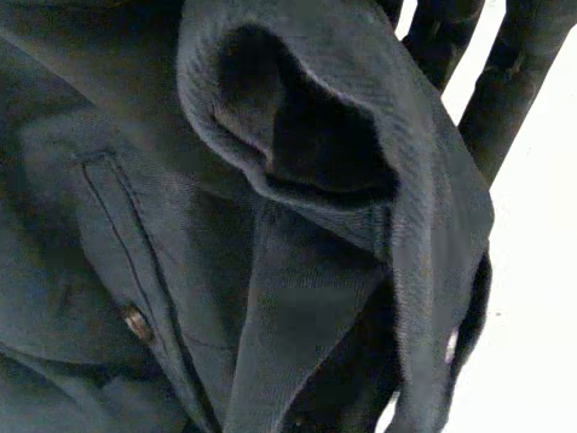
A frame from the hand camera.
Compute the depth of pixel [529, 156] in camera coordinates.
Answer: 0.536 m
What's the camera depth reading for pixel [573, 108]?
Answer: 0.509 m
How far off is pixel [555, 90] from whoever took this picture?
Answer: 0.516 m
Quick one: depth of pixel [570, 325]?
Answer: 0.530 m
